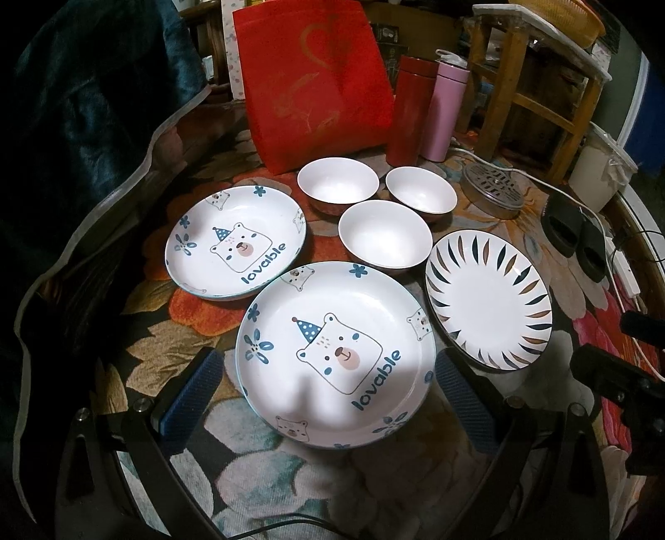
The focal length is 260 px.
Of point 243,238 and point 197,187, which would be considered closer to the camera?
point 243,238

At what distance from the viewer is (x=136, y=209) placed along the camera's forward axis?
36.2 cm

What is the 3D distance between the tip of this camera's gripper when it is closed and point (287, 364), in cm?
12.7

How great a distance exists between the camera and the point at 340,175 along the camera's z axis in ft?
1.223

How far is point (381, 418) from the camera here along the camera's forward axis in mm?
204

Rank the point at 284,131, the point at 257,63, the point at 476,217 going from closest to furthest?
the point at 257,63 < the point at 284,131 < the point at 476,217

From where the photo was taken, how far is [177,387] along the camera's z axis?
2.84 inches

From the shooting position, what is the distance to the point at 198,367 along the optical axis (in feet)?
0.280

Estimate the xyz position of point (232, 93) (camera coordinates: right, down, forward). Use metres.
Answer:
(-0.342, -0.637, 0.670)

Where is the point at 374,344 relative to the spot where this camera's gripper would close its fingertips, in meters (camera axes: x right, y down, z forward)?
(0.045, 0.034, 0.124)

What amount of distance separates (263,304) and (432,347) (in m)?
0.171

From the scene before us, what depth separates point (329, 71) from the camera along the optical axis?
0.292 meters

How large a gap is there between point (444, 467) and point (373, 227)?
0.296 metres

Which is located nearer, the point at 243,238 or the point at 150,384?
the point at 150,384

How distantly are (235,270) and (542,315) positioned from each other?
0.410 metres

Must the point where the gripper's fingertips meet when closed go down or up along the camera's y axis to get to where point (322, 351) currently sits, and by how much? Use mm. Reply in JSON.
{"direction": "down", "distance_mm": 40}

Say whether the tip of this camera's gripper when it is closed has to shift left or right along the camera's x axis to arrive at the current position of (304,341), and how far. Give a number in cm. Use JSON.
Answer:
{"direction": "left", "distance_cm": 2.7}

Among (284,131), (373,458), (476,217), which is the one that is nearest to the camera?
(373,458)

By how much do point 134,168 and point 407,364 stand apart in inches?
14.08

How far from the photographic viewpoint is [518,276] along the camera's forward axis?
0.989 feet

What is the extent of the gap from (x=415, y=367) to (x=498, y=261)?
0.216 meters

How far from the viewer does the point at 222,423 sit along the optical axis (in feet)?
0.682

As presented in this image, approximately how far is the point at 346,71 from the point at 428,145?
234 millimetres

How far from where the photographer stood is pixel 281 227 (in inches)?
13.23

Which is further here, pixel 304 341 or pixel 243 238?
pixel 243 238

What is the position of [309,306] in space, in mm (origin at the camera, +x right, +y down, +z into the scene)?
(-23, 32, 275)

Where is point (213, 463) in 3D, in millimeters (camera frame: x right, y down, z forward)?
(-116, 184, 182)
